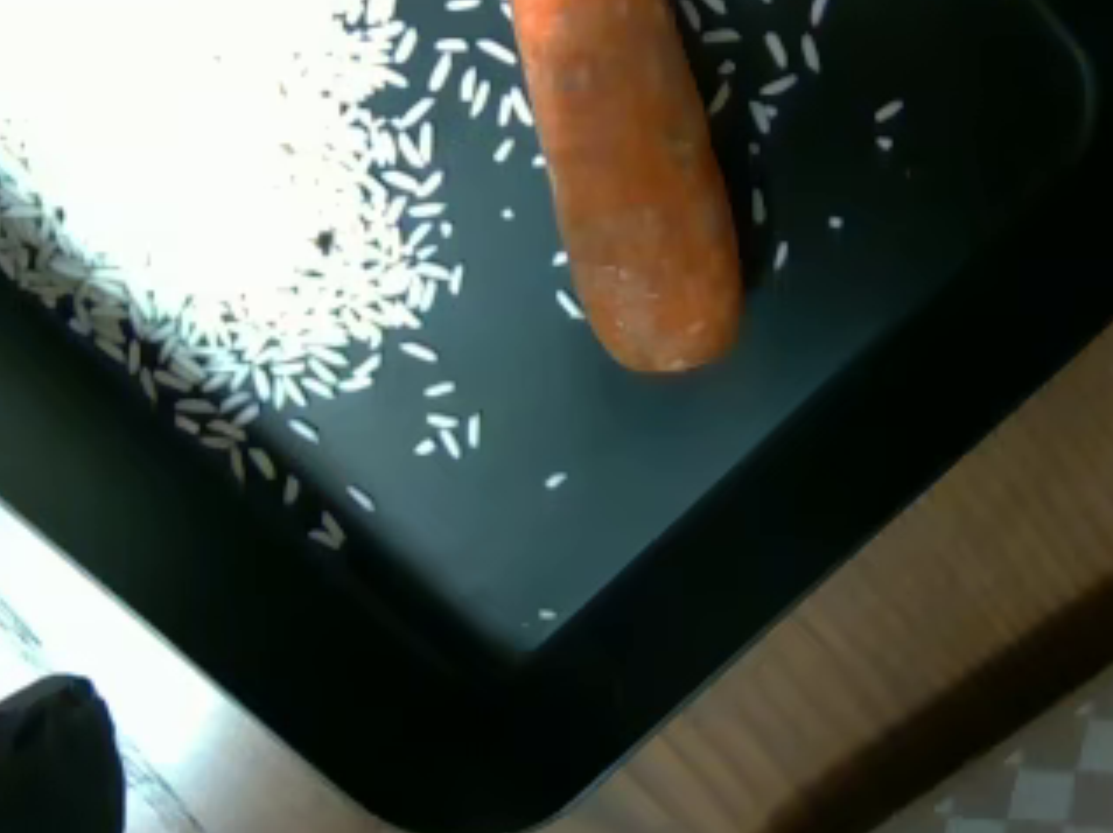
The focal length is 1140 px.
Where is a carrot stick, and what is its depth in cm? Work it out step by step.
Pixel: (621, 124)
Opposite edges: (519, 47), (668, 10)
Apparent size = sqrt((668 - 519)**2 + (47 - 10)**2) = 154 px
Physical size ~ 2.5 cm
Distance = focal length * physical size / apparent size = 1140 * 2.5 / 154 = 18.5 cm
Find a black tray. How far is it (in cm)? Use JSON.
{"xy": [460, 719], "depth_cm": 21.6}
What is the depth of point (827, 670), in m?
0.230
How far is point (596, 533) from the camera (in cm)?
21.8
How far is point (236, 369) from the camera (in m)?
0.207
